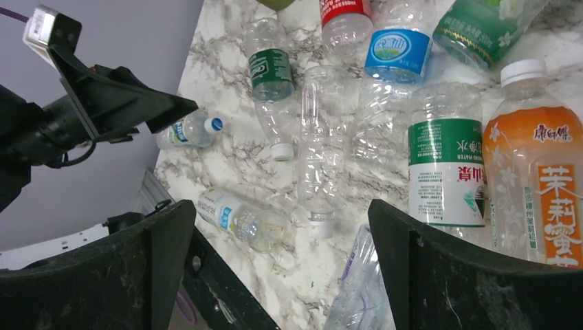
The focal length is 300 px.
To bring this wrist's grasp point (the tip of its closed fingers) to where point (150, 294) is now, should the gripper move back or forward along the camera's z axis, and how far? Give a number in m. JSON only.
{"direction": "back", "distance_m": 0.048}

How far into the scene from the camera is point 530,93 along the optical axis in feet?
0.741

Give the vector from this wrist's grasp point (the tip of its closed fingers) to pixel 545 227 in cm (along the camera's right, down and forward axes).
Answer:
(18.0, 2.3, 5.3)

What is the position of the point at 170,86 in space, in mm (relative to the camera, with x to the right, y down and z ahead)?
(-329, -215, 790)

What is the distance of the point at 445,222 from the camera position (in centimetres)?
24.4

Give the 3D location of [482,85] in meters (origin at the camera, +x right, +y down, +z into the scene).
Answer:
(0.187, -0.081, 0.293)

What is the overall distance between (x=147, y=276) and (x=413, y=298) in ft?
0.290

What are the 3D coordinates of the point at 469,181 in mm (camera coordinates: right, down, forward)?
(146, 12, 246)

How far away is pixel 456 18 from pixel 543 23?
0.083 meters

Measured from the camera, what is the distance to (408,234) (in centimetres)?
10.1

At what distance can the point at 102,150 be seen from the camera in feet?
2.468

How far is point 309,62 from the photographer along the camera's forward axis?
0.457 metres

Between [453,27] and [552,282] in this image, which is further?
[453,27]

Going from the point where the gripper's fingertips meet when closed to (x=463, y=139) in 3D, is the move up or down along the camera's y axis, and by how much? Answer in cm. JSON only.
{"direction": "up", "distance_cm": 4.2}

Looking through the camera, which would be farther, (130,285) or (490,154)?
(490,154)

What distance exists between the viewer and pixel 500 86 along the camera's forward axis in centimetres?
28.3

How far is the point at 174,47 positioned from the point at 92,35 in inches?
7.01

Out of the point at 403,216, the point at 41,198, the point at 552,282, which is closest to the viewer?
the point at 552,282

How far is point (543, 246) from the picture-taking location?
7.92 inches

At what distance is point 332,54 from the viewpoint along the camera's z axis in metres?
0.428

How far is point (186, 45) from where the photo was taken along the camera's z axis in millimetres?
777

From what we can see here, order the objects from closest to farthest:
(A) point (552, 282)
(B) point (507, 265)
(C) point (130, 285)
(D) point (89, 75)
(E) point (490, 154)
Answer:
(A) point (552, 282) < (B) point (507, 265) < (C) point (130, 285) < (E) point (490, 154) < (D) point (89, 75)

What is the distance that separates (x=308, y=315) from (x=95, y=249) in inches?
14.79

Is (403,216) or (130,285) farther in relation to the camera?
(403,216)

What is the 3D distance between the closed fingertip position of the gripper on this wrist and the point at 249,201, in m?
0.377

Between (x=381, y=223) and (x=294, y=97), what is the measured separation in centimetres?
36.9

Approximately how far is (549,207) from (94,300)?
0.854 ft
